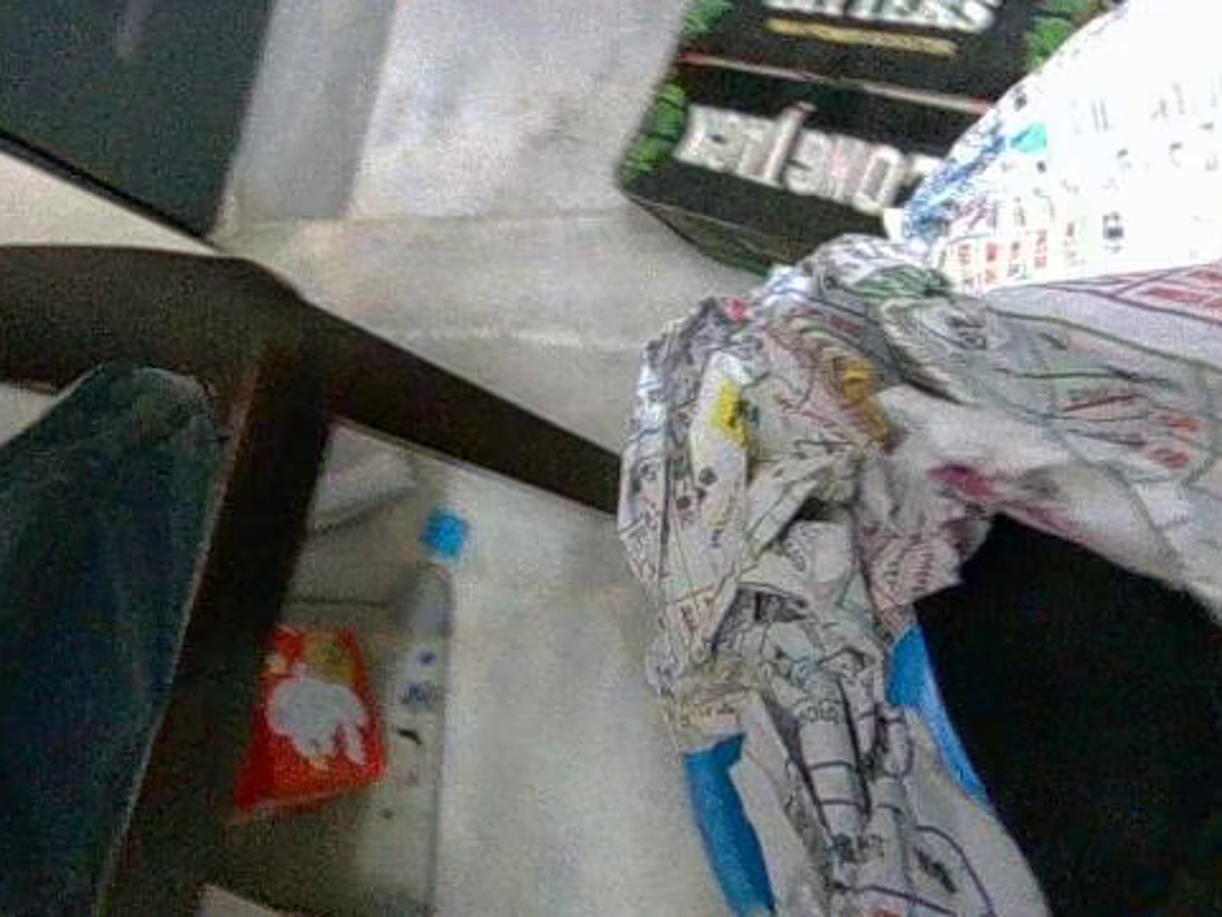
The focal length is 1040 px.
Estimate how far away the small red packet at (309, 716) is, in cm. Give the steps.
Actual size ≈ 11.5 cm
Edges: (309, 628), (309, 801)
Apparent size = 801 - 628 = 173 px
Distance from the camera = focal length · actual size / apparent size = 1040 · 11.5 / 173 = 69.1 cm
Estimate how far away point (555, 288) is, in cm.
78.5
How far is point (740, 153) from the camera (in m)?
0.587
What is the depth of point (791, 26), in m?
0.584
